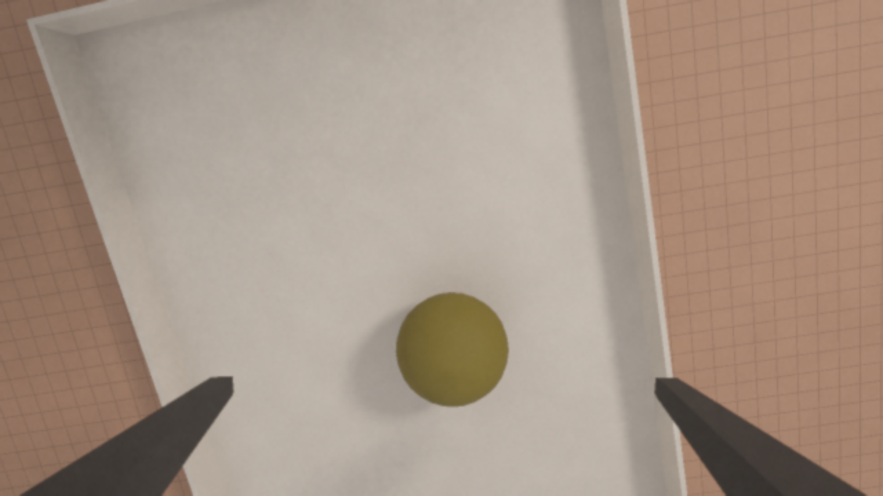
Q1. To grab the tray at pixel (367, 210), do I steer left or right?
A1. left

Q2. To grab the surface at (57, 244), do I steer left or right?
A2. left

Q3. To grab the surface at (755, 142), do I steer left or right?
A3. right

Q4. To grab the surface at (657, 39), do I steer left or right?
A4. right

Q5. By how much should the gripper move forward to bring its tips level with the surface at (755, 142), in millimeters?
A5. ~86 millimeters

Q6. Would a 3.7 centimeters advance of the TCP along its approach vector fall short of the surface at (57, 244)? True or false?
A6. true

